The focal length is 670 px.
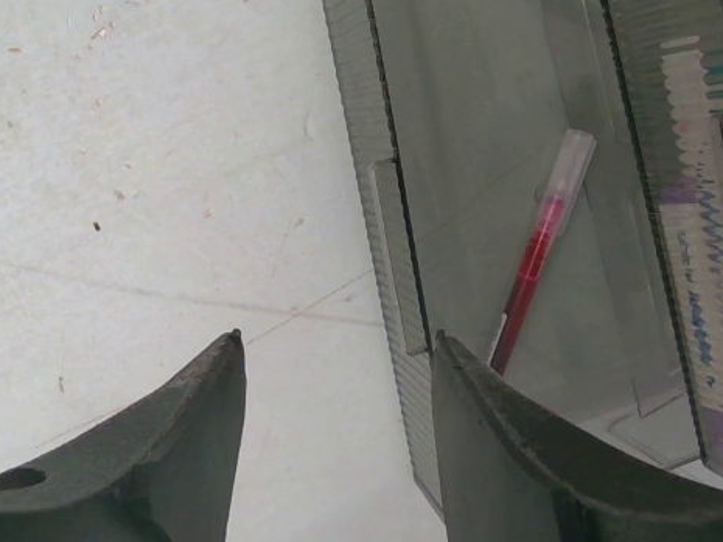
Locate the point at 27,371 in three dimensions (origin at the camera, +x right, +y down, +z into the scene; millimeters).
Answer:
(-126, 38, 249)

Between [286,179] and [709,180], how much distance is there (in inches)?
5.89

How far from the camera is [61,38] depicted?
0.763 feet

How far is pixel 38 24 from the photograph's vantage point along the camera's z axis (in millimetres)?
230

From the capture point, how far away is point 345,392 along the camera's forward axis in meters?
0.289

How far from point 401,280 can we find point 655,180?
98 mm

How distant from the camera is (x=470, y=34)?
0.904 feet

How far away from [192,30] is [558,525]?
229 millimetres

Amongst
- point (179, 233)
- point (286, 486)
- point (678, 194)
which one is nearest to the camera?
point (678, 194)

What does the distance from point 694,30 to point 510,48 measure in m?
0.093

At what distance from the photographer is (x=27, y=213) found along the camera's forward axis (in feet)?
0.785

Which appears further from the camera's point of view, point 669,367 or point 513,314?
point 669,367

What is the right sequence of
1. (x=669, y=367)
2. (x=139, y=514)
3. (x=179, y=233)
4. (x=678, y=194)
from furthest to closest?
1. (x=669, y=367)
2. (x=179, y=233)
3. (x=678, y=194)
4. (x=139, y=514)

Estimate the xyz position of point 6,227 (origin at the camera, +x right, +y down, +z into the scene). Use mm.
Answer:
(-129, -16, 238)

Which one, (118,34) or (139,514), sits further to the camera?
(118,34)

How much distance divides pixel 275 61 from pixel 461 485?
19.2 cm

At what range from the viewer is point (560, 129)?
0.965ft

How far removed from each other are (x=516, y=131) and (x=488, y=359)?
10.0 cm

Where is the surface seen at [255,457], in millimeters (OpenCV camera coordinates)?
(-45, 79, 283)

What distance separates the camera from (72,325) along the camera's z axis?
251 mm

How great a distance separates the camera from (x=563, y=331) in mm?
314

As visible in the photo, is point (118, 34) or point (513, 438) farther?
point (118, 34)

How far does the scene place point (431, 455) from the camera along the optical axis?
0.905 feet
